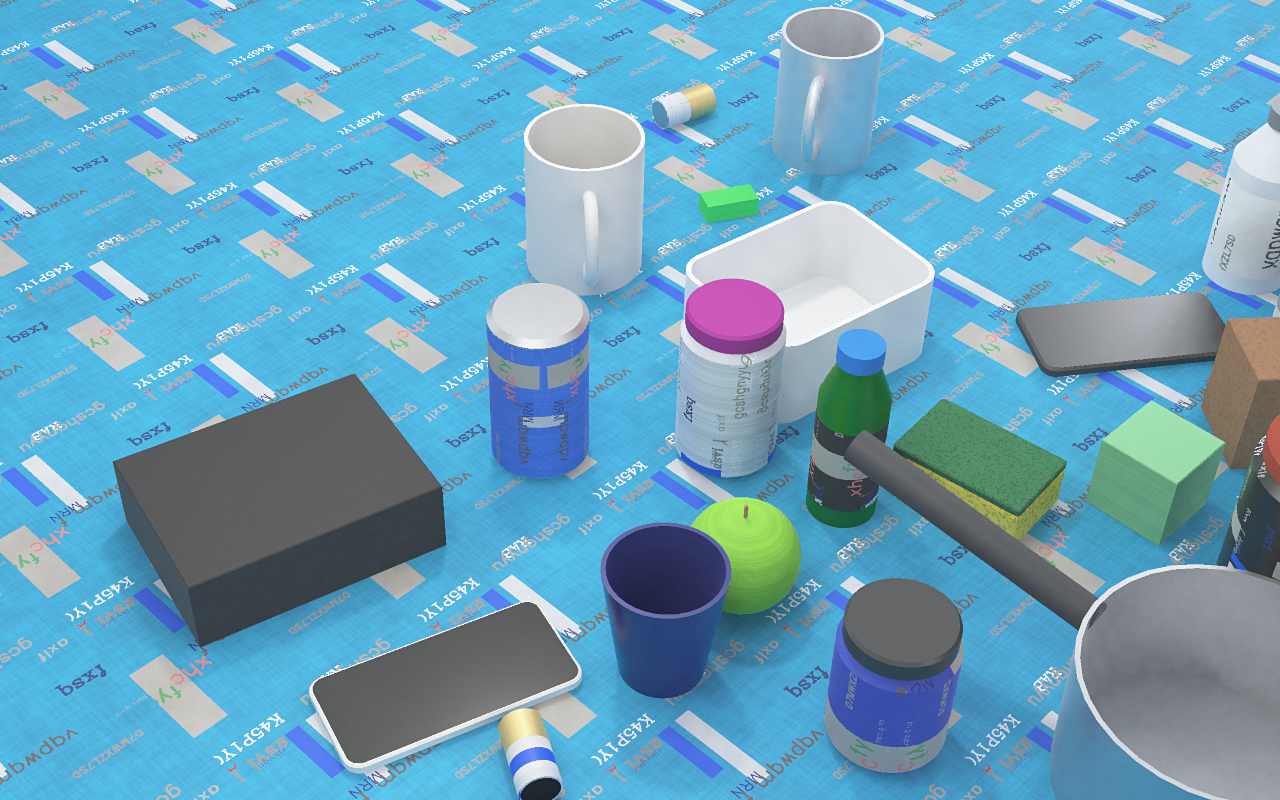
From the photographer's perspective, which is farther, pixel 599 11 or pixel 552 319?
pixel 599 11

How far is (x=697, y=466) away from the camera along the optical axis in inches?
47.85

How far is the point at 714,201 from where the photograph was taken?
56.50 inches

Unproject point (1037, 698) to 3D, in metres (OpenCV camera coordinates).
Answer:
(0.238, 0.179, 1.085)

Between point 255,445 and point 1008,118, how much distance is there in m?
0.747

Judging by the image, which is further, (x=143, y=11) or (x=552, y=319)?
(x=143, y=11)

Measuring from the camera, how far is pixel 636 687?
107.9 centimetres

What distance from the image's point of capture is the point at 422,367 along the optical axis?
51.18 inches

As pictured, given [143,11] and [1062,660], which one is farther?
[143,11]

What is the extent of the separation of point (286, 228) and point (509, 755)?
0.559 metres

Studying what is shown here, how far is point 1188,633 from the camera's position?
107.2 cm

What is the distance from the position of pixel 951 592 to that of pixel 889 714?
0.551ft

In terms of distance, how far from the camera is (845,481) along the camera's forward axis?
3.807ft

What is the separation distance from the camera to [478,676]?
1.078 meters

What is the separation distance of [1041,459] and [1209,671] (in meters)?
0.178

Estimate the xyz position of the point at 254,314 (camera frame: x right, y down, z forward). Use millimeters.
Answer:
(-285, -63, 1340)

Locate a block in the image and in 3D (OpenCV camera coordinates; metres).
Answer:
(728, 203), at (0.070, -0.156, 1.434)

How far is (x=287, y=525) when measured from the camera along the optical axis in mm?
1104
